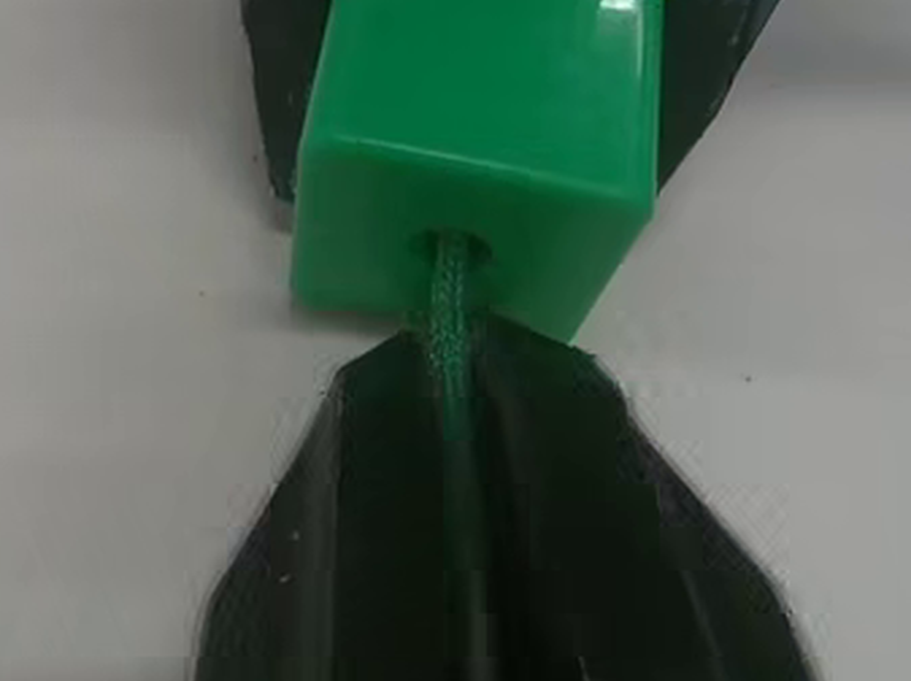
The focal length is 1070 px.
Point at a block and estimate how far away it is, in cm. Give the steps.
Position in the image: (493, 49)
Opposite edges: (312, 94), (655, 137)
Apparent size = sqrt((655 - 312)^2 + (137 - 94)^2) = 346 px
True size ≈ 3.0 cm
Distance = focal length * true size / apparent size = 1070 * 3.0 / 346 = 9.3 cm
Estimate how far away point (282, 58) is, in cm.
10.4
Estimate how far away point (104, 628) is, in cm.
9.4
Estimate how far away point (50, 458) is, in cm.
10.1
